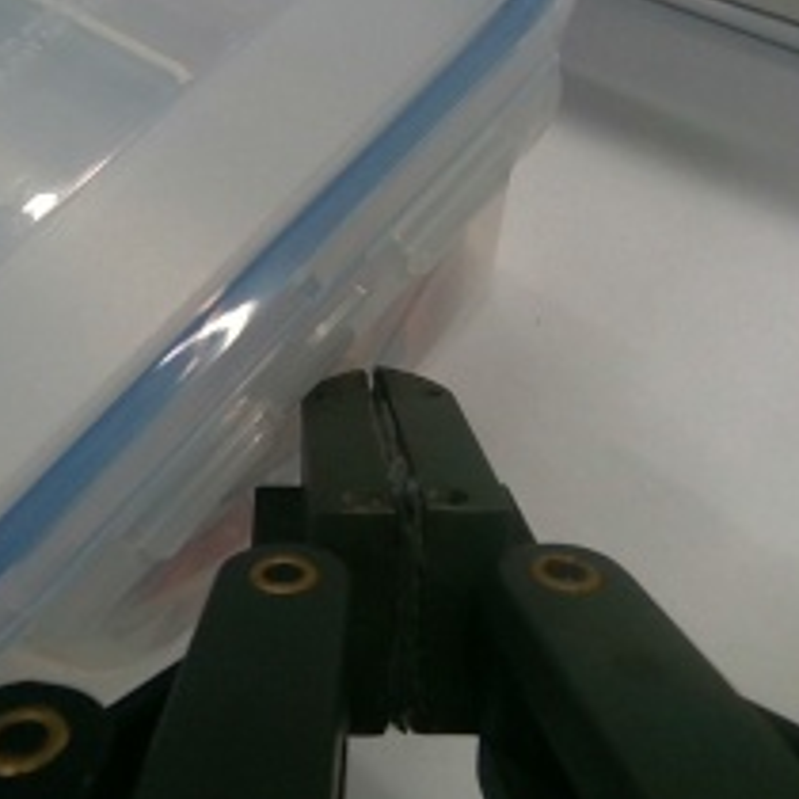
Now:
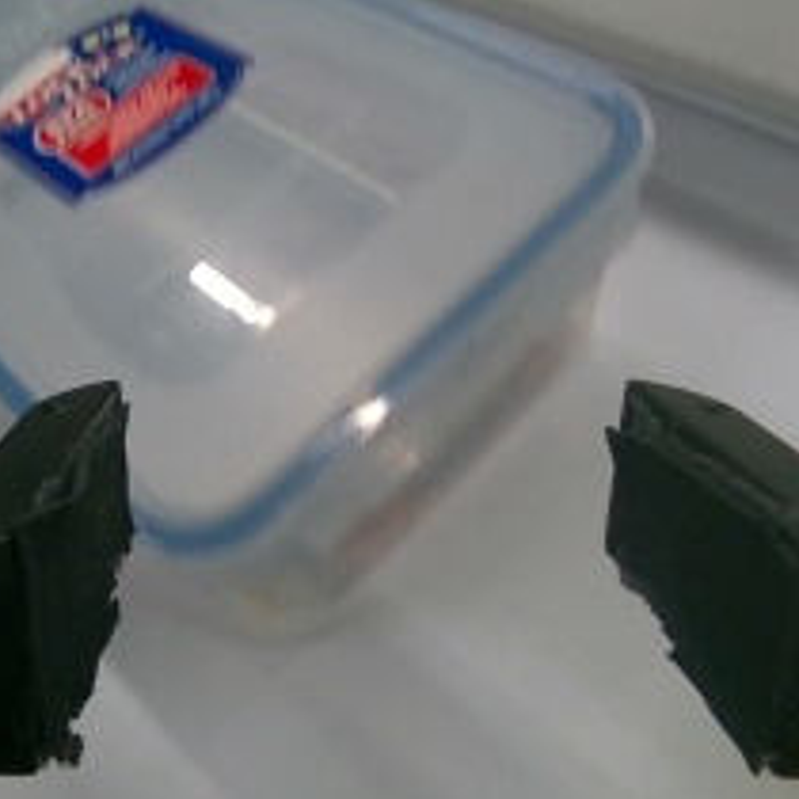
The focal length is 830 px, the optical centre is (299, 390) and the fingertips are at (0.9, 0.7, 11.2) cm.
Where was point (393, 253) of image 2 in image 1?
[197, 144]
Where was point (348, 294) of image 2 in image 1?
[126, 209]
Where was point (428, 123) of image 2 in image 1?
out of view
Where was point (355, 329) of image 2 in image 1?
[139, 261]
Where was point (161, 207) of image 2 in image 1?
out of view
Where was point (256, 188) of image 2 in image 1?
out of view
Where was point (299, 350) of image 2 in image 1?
[50, 292]
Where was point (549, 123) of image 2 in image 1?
out of view
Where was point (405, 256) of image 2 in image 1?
[215, 149]
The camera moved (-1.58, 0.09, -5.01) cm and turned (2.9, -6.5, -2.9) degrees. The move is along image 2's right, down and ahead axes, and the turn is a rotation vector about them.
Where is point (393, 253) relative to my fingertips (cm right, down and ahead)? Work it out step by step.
Same point in image 1: (197, 144)
Lens distortion: small
Corrected for the turn = (197, 144) rotated by (-2.9, 6.5, 2.9) degrees = (304, 188)
Shift in x = 304 - 393 = -89 px
Pixels from centre = 304 - 299 = 5 px
Depth = (focal length × move right - pixels from centre × move ahead) / shift = (830 × (-1.58) - 5 × (-5.01)) / (-89) = (-1311.4 - (-25.05)) / (-89) = -1286.35 / (-89) = 14.5 cm
Right of the camera = (x - centre x) × depth / focal length = (393 - 299) × 14.5 / 830 = 1.6 cm
Down from the camera = (y - centre y) × depth / focal length = (253 - 390) × 14.5 / 830 = -2.4 cm
Offset = (right, down, depth) - fingertips = (1.6, -2.4, 14.5) - (0.9, 0.7, 11.2) = (0.7, -3.1, 3.3) cm
Would the fingertips close on that exact spot? no
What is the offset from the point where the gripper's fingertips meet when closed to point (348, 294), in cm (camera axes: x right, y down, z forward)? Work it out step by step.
Same point in image 1: (126, 209)
Lens distortion: small
Corrected for the turn = (126, 209) rotated by (-2.9, 6.5, 2.9) degrees = (232, 249)
Shift in x = 232 - 348 = -116 px
Pixels from centre = 232 - 299 = -67 px
Depth = (focal length × move right - pixels from centre × move ahead) / shift = (830 × (-1.58) - (-67) × (-5.01)) / (-116) = (-1311.4 - 335.67) / (-116) = -1647.07 / (-116) = 14.2 cm
Right of the camera = (x - centre x) × depth / focal length = (348 - 299) × 14.2 / 830 = 0.8 cm
Down from the camera = (y - centre y) × depth / focal length = (294 - 390) × 14.2 / 830 = -1.6 cm
Offset = (right, down, depth) - fingertips = (0.8, -1.6, 14.2) - (0.9, 0.7, 11.2) = (-0.1, -2.3, 3.0) cm
Would the fingertips close on that exact spot? no
